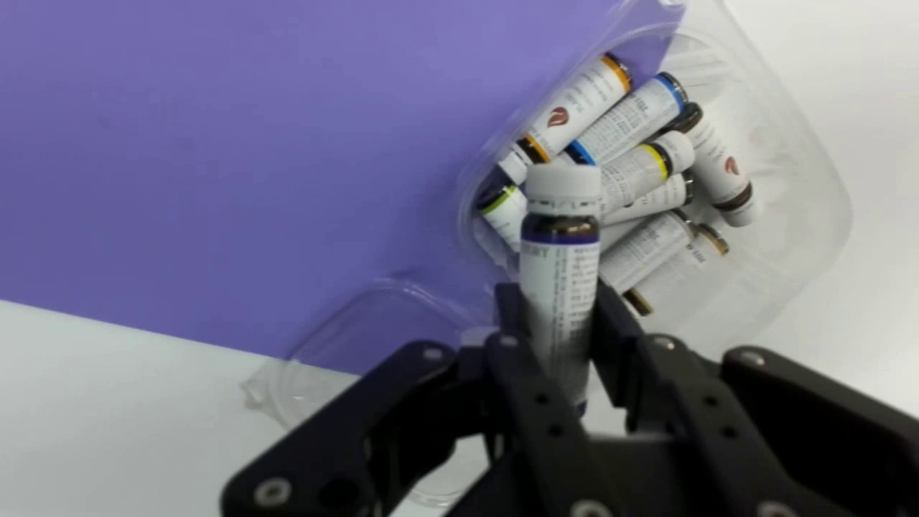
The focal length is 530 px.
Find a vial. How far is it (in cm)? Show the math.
Position in the image: (559, 287)
Endpoints: (519, 281), (596, 285)
Size in the image = √((596 - 519)² + (285 - 281)²) = 77 px
Real size ≈ 2.3 cm
Depth = focal length · real size / size in the image = 530 · 2.3 / 77 = 15.8 cm
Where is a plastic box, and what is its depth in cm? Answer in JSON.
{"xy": [797, 230], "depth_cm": 33.6}
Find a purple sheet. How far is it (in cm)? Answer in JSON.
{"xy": [216, 165], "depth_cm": 27.4}
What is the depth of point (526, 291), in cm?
15.9
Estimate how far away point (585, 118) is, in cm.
26.7
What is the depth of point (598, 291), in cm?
16.4
